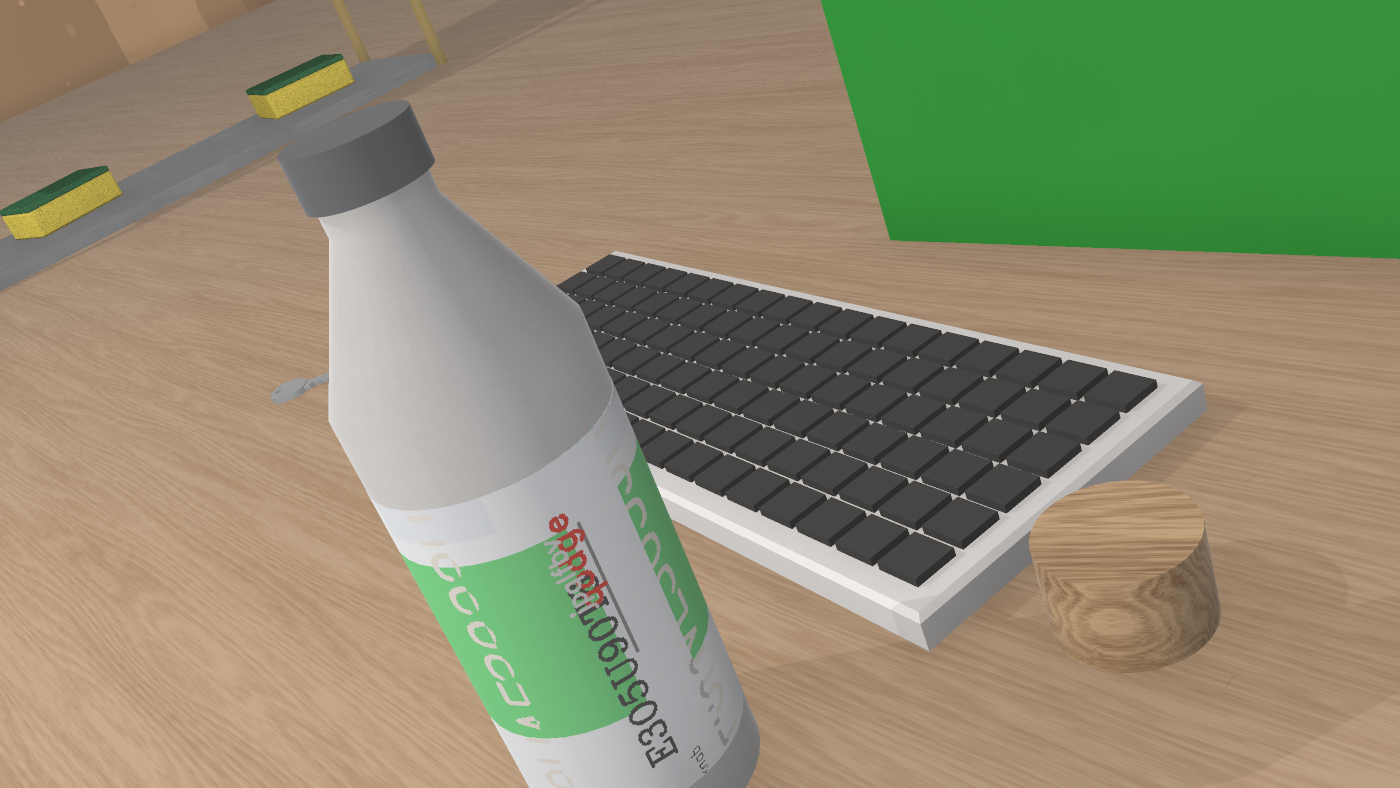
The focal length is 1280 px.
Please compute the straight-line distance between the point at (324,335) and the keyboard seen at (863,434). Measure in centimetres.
44.2 cm.
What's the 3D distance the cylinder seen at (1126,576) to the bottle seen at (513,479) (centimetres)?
15.3 cm.
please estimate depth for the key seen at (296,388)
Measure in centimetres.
70.0 cm.
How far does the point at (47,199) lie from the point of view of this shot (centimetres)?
128.1 cm.
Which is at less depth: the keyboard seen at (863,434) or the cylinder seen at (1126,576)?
The cylinder.
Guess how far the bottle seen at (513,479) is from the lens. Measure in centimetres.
27.7 cm.
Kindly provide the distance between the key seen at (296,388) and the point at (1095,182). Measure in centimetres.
43.0 cm.
